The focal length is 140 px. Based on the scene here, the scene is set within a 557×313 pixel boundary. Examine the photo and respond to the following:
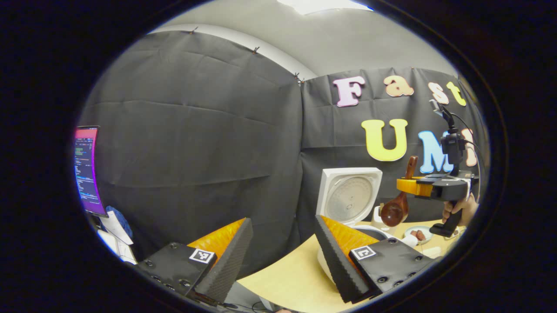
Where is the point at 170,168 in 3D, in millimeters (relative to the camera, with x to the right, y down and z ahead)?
(-484, 58, 477)

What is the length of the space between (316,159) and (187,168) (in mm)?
927

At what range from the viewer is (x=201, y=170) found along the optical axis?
1.947 ft

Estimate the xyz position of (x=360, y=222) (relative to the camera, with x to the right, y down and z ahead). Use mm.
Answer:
(548, 500, 720)

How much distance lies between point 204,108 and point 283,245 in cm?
131.6

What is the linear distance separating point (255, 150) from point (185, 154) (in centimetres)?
43.2

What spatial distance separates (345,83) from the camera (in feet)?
3.196

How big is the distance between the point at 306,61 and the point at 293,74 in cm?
184.1

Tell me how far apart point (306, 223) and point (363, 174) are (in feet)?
3.003

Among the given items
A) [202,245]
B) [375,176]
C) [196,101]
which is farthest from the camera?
[196,101]

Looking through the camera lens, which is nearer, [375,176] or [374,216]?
[375,176]

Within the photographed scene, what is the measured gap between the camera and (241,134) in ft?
2.559

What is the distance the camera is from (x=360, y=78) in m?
0.862

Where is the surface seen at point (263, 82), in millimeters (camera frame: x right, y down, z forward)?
(-126, -654, 919)

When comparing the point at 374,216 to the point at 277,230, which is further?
the point at 277,230

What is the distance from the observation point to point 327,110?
3.590ft

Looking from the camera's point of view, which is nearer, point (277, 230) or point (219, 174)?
point (219, 174)

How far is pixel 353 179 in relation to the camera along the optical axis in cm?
42.1

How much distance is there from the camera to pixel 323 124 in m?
1.107

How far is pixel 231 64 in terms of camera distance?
0.693 meters

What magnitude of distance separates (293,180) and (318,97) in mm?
906

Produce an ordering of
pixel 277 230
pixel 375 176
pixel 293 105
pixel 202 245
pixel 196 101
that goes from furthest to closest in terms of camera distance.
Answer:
pixel 293 105, pixel 277 230, pixel 196 101, pixel 375 176, pixel 202 245

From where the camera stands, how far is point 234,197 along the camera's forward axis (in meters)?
0.732
